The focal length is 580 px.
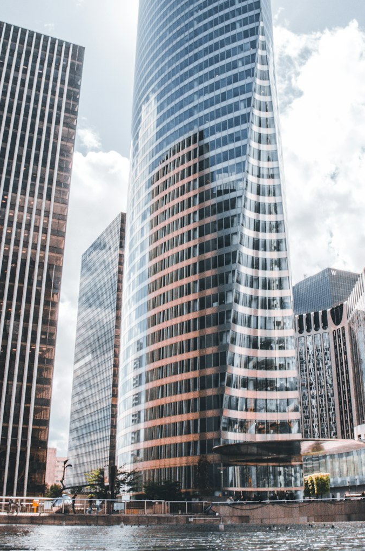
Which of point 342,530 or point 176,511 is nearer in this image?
point 342,530

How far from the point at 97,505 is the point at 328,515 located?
23.6 meters

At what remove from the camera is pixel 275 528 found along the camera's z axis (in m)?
47.0

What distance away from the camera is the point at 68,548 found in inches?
870

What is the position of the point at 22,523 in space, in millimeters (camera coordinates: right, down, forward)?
(-13348, 20817, 51415)

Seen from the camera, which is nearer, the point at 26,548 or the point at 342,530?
the point at 26,548

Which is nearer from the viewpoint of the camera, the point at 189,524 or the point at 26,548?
the point at 26,548

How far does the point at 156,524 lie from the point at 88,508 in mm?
13783

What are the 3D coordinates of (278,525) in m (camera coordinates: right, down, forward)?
(8.65, 22.30, 53.36)

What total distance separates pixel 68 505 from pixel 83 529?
623 inches

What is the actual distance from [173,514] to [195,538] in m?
33.5

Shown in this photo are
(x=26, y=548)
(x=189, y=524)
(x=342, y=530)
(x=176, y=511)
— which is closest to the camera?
(x=26, y=548)

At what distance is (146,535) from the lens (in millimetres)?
34465

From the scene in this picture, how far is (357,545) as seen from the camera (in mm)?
22049

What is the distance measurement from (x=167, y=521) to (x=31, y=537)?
26.0 m

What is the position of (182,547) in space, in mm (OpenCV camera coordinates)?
(53, 10240, 22768)

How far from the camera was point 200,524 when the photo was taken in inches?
1999

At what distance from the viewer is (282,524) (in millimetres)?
54336

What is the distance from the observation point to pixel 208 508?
6303 centimetres

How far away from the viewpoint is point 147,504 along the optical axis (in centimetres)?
6764

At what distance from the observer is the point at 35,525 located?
167 feet

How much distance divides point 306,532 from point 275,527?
12706 millimetres

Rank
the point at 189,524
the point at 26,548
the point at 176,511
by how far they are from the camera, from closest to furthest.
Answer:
the point at 26,548 → the point at 189,524 → the point at 176,511
